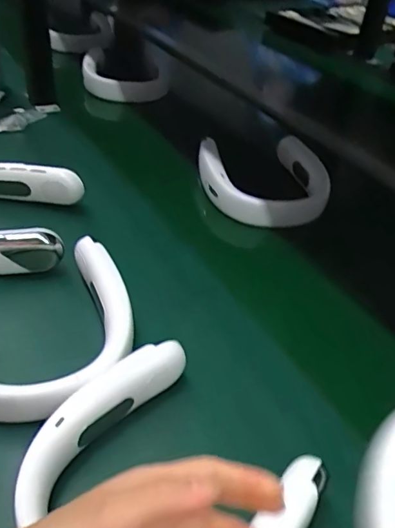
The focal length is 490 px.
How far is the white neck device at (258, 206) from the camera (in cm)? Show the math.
Edge pixels: (200, 181), (330, 181)
Real size ≈ 20.0 cm
Size in pixels = 330 − 200 = 130 px
Depth = focal length × real size / size in pixels = 490 × 20.0 / 130 = 75.4 cm
